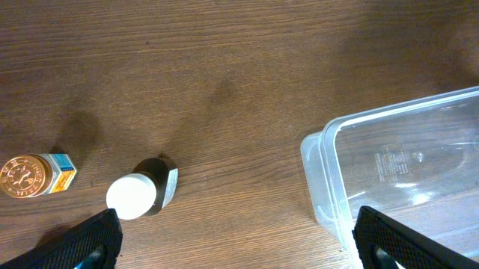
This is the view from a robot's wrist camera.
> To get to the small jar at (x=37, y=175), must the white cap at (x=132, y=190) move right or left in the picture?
Left.
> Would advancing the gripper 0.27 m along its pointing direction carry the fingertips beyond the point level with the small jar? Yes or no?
Yes.
